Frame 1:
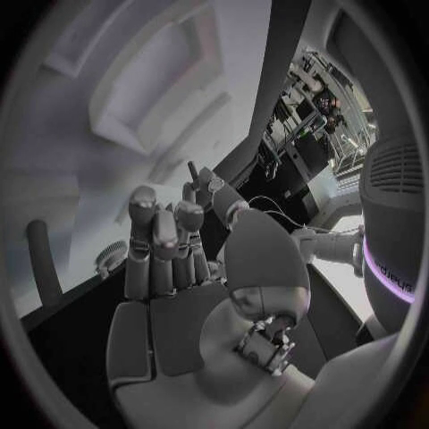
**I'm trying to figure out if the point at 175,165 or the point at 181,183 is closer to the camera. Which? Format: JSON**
{"answer": "point at 175,165"}

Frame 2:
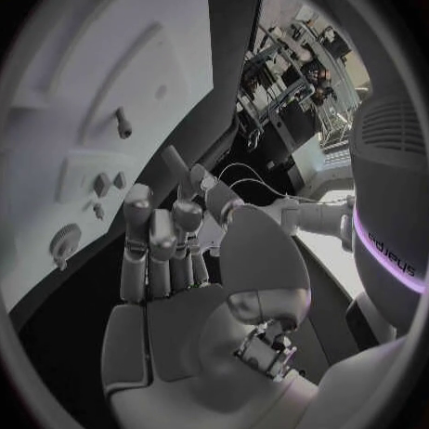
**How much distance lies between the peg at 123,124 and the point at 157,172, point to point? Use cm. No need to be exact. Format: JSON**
{"answer_cm": 24}

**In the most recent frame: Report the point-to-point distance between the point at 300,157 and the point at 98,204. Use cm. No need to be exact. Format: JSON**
{"answer_cm": 402}

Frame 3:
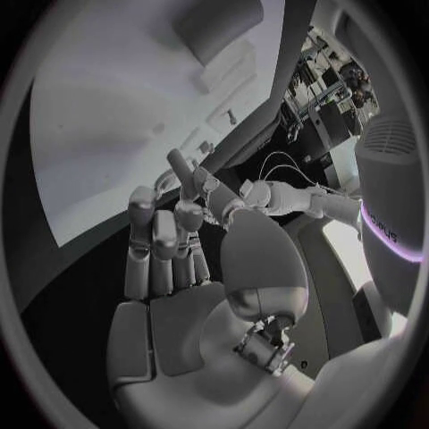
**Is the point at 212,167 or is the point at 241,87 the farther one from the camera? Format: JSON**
{"answer": "point at 212,167"}

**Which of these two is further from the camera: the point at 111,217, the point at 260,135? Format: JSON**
{"answer": "point at 260,135"}

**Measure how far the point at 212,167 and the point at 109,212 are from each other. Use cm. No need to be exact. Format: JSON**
{"answer_cm": 49}

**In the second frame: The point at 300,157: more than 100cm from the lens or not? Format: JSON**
{"answer": true}

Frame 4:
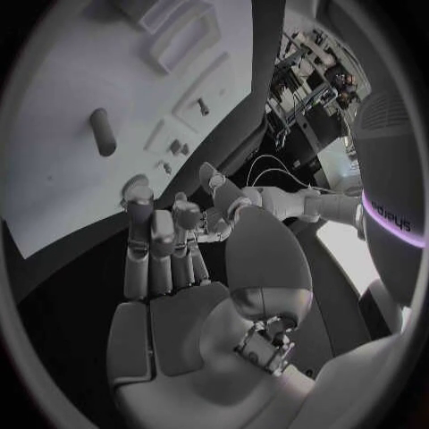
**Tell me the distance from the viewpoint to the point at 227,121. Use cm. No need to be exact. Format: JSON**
{"answer_cm": 31}

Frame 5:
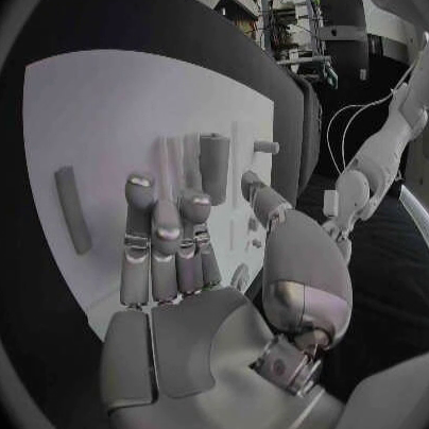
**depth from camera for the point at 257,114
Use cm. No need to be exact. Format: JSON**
{"answer_cm": 22}

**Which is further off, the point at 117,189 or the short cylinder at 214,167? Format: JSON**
{"answer": "short cylinder at 214,167"}

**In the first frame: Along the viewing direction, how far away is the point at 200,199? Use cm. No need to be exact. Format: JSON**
{"answer_cm": 44}

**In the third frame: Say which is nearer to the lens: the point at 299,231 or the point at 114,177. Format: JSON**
{"answer": "point at 114,177"}

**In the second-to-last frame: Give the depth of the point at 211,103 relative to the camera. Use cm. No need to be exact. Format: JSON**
{"answer_cm": 19}

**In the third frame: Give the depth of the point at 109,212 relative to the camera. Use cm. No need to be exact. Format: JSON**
{"answer_cm": 18}

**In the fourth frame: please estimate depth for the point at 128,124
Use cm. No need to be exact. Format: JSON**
{"answer_cm": 11}

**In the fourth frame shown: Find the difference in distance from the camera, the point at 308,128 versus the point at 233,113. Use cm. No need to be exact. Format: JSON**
{"answer_cm": 46}

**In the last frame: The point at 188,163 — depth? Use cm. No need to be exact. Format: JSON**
{"answer_cm": 14}

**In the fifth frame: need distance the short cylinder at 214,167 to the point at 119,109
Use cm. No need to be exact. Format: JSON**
{"answer_cm": 10}

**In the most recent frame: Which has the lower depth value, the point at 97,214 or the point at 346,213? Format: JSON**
{"answer": "point at 97,214"}

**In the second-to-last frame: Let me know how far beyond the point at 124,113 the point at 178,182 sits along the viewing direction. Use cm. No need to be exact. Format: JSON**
{"answer_cm": 33}

